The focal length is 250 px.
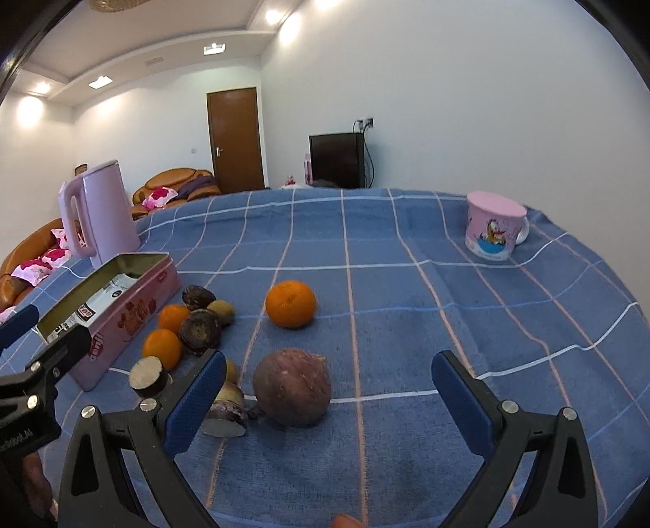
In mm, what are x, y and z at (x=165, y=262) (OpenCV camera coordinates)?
(-201, -22, 262)

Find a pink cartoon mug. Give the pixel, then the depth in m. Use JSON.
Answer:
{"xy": [493, 231], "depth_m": 0.298}

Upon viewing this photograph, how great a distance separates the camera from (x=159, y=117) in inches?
106.88

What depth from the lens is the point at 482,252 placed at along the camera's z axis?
327 mm

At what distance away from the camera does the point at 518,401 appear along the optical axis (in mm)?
130

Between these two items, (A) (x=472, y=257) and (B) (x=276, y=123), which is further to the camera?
(B) (x=276, y=123)

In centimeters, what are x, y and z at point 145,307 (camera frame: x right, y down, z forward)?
(-20.9, 3.2, 23.0)

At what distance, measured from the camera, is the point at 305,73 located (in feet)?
6.413

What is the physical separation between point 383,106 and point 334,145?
0.503 metres

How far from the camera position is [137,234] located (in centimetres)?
44.9

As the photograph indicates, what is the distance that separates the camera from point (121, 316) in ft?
0.635

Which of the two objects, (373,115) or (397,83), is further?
(373,115)

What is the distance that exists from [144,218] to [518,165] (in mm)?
1309

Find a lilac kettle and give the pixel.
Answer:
(97,211)

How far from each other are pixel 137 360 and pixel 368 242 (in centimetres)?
34.5

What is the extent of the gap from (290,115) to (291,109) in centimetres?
10.5

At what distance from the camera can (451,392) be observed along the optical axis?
3.21 inches

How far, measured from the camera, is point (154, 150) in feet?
9.642

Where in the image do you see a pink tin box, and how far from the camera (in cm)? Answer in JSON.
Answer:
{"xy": [134, 300], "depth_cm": 21.3}

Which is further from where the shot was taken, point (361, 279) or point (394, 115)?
point (394, 115)
